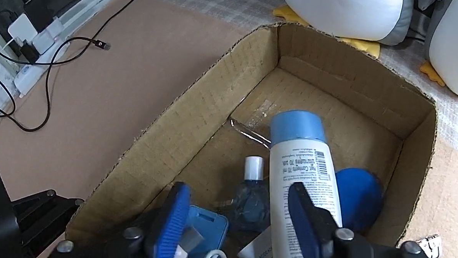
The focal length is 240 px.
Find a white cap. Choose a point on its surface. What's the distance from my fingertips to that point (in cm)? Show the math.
Where the fingertips would meet: at (239, 193), depth ≈ 12.9 cm
White cap: at (255, 163), depth ≈ 18.0 cm
Ahead = object depth - fingertip depth = 18.0 - 12.9 = 5.1 cm
Right of the fingertips ≈ 1.2 cm
Down from the fingertips ≈ -0.9 cm
Total distance = √(ahead² + right² + down²) = √(5.1² + 1.2² + (-0.9)²) = 5.3 cm
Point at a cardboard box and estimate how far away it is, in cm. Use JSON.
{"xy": [379, 121], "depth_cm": 19.9}
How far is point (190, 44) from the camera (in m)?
0.287
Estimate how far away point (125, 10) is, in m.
0.367
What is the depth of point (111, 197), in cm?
15.0
